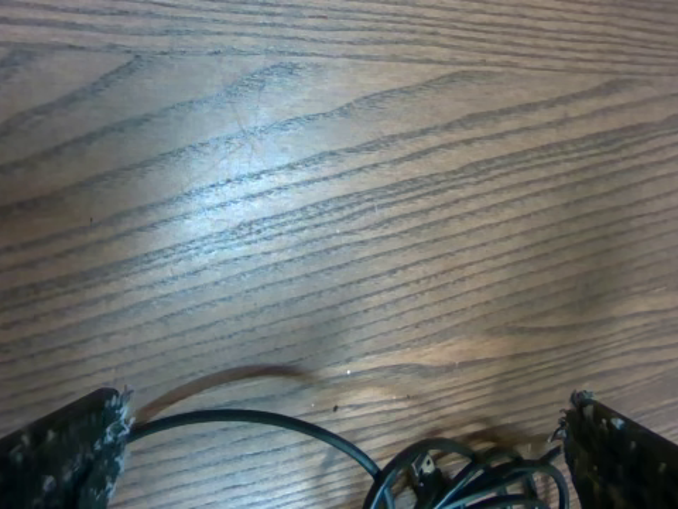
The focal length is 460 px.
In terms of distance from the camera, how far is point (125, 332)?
157mm

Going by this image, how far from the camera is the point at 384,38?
184 mm

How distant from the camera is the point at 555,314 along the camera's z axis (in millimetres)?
232

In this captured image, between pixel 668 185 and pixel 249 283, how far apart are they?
0.245 meters

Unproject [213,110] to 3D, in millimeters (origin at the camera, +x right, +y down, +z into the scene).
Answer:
(-44, -50, 162)

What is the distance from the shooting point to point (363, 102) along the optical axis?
0.182m

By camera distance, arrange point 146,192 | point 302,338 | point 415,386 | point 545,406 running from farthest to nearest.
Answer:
1. point 545,406
2. point 415,386
3. point 302,338
4. point 146,192

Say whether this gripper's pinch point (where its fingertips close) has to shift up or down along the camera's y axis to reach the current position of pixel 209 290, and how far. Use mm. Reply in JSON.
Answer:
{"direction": "up", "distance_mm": 21}

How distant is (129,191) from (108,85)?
34mm

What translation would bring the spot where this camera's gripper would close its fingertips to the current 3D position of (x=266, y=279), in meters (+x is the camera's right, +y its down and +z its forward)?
(-0.029, -0.025, 0.079)

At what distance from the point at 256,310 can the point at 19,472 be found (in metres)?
0.108

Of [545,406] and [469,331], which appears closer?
[469,331]

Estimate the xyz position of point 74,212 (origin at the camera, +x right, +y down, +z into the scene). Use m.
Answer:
(-0.085, -0.013, 0.149)

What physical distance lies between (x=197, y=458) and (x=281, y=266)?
3.04 inches

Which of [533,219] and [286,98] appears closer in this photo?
[286,98]

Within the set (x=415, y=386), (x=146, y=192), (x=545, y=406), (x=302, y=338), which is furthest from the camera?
(x=545, y=406)

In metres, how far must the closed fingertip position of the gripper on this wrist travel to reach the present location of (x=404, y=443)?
0.123

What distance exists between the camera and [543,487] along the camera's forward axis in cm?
24.0

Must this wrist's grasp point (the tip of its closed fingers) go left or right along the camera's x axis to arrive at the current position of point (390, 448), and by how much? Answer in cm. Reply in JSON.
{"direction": "right", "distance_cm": 2.1}

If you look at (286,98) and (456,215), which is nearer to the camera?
(286,98)

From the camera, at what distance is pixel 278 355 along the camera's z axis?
178mm

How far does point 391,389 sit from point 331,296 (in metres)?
0.051

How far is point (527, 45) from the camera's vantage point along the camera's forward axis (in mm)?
211

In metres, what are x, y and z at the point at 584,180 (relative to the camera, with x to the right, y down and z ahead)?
(0.126, -0.038, 0.231)

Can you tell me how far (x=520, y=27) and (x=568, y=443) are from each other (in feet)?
0.614

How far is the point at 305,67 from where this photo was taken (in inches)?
6.79

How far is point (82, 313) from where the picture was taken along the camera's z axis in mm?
152
